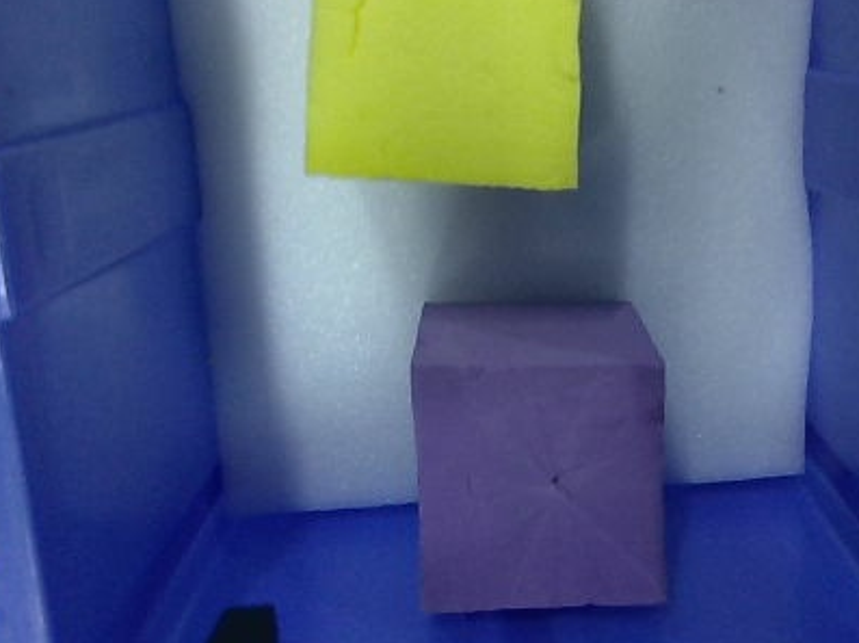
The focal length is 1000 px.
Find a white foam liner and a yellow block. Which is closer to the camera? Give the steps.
White foam liner: at (734, 180), depth ≈ 28.0 cm
Yellow block: at (446, 33), depth ≈ 22.1 cm
Compare the depths: 22.1 < 28.0
Closer: yellow block
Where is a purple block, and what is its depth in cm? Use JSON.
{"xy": [542, 486], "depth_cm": 23.1}
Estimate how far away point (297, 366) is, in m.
0.290
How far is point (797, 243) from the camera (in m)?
0.284
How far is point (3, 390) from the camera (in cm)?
18.1
